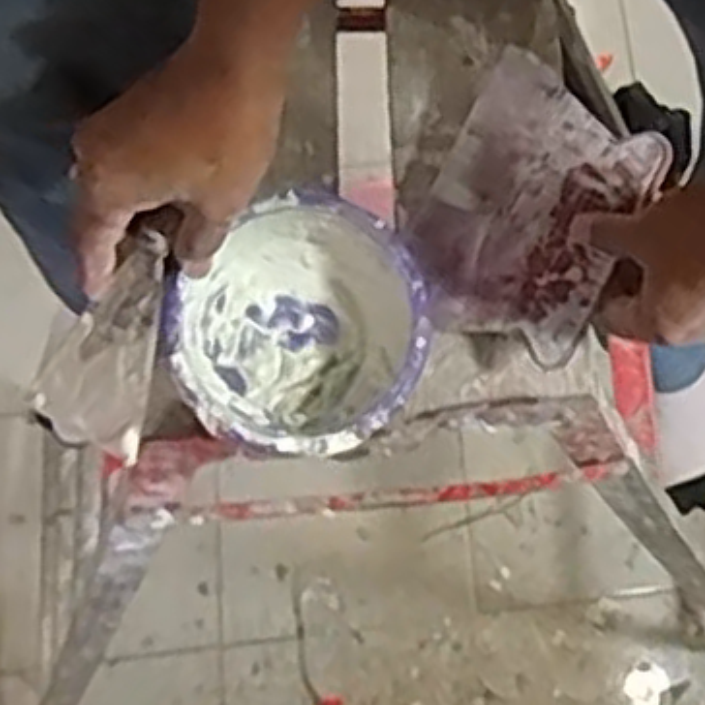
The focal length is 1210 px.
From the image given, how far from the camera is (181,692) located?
202.5 cm

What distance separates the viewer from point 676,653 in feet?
6.470

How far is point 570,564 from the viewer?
2.032 meters

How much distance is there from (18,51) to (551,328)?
292 mm

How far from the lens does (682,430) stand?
3.958 feet

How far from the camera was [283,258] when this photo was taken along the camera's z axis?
2.170 feet

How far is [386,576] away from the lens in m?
2.033

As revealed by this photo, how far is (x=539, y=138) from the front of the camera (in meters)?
0.664

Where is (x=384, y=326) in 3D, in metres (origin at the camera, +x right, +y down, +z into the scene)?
(0.018, -0.015, 0.656)

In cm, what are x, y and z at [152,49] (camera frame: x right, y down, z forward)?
(-8.9, -13.7, 55.2)

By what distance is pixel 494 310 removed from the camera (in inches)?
25.90

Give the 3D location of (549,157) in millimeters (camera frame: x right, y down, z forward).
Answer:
(109, -108, 658)

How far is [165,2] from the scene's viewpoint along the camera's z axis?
1.739 feet
